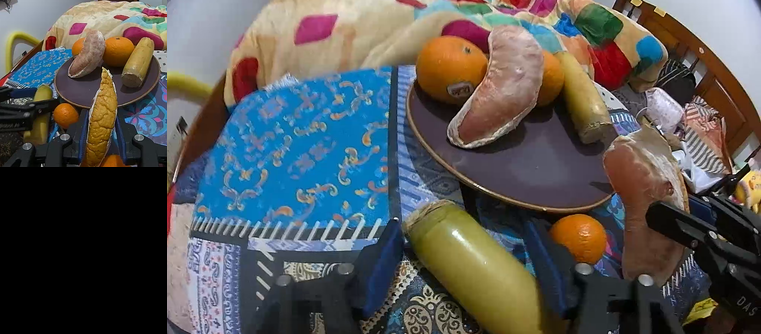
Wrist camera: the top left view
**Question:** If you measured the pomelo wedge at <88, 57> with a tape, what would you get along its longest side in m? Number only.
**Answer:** 0.092

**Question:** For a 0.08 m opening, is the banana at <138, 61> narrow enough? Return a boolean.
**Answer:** True

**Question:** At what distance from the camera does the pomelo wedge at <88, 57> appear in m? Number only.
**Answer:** 0.211

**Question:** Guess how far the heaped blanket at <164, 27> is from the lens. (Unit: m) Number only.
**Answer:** 0.441

